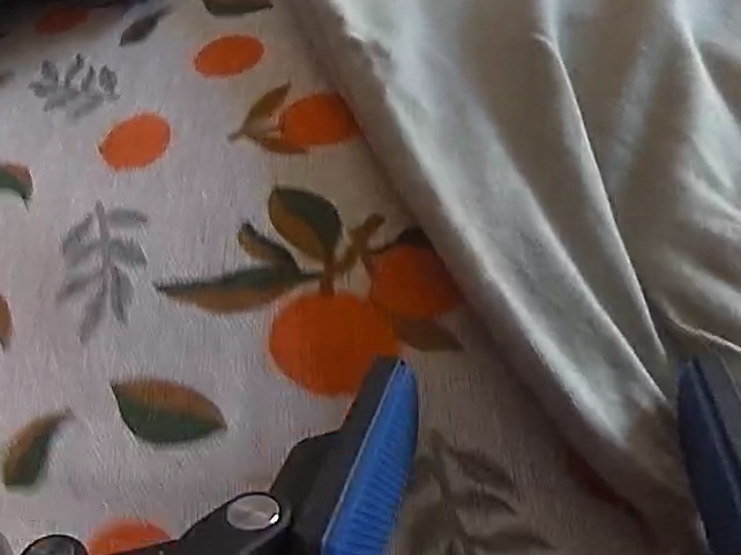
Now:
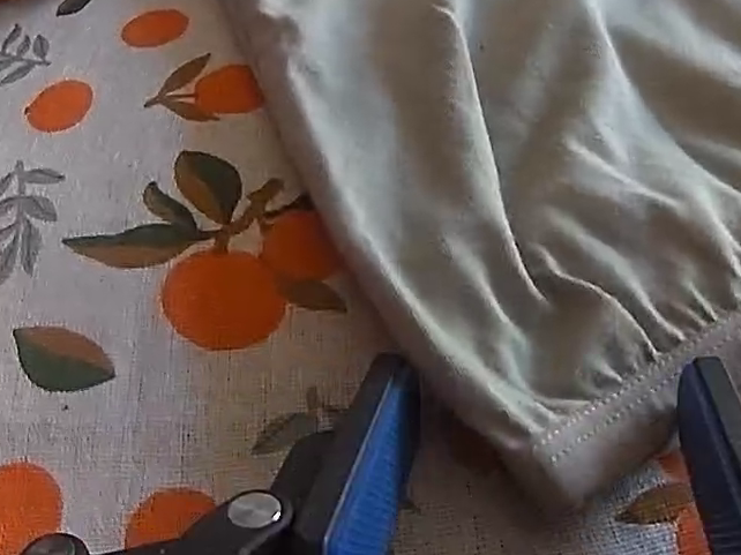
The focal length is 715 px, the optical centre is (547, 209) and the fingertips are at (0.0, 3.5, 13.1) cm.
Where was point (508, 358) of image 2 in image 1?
[639, 399]
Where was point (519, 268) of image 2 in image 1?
[643, 308]
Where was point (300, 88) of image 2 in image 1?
[402, 117]
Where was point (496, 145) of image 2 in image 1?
[605, 176]
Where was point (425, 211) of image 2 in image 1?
[543, 246]
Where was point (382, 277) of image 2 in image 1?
[509, 316]
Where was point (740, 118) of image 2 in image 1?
out of view
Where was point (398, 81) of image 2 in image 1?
[498, 108]
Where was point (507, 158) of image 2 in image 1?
[616, 188]
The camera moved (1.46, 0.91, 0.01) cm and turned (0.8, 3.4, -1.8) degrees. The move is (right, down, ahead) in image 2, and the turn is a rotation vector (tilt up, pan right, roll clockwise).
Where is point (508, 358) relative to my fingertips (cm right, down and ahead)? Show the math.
Same point in image 1: (639, 399)
Lens distortion: small
Without the rotation = (639, 399) rotated by (-0.8, -3.4, 1.8) degrees = (590, 411)
Disparity in x = 590 − 508 = 82 px
Pixels from centre = 590 − 547 = 43 px
Depth = (focal length × move right − pixels from centre × move ahead) ÷ disparity = (715 × 1.46 − 43 × 0.01) ÷ 82 = (1043.9 − 0.43) ÷ 82 = 1043.47 ÷ 82 = 12.7 cm
Right of the camera = (x − centre x) × depth ÷ focal length = (508 − 547) × 12.7 ÷ 715 = -0.7 cm
Down from the camera = (y − centre y) × depth ÷ focal length = (358 − 209) × 12.7 ÷ 715 = 2.6 cm
Offset = (right, down, depth) − fingertips = (-0.7, 2.6, 12.7) − (0.0, 3.5, 13.1) = (-0.7, -0.9, -0.4) cm
Between the fingers? yes
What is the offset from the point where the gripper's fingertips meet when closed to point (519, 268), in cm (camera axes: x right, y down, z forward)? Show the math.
Same point in image 1: (643, 308)
Lens distortion: small
Without the rotation = (643, 308) rotated by (-0.8, -3.4, 1.8) degrees = (597, 320)
Disparity in x = 597 − 519 = 78 px
Pixels from centre = 597 − 547 = 50 px
Depth = (focal length × move right − pixels from centre × move ahead) ÷ disparity = (715 × 1.46 − 50 × 0.01) ÷ 78 = (1043.9 − 0.5) ÷ 78 = 1043.4 ÷ 78 = 13.4 cm
Right of the camera = (x − centre x) × depth ÷ focal length = (519 − 547) × 13.4 ÷ 715 = -0.5 cm
Down from the camera = (y − centre y) × depth ÷ focal length = (268 − 209) × 13.4 ÷ 715 = 1.1 cm
Offset = (right, down, depth) − fingertips = (-0.5, 1.1, 13.4) − (0.0, 3.5, 13.1) = (-0.5, -2.4, 0.3) cm
Between the fingers? no
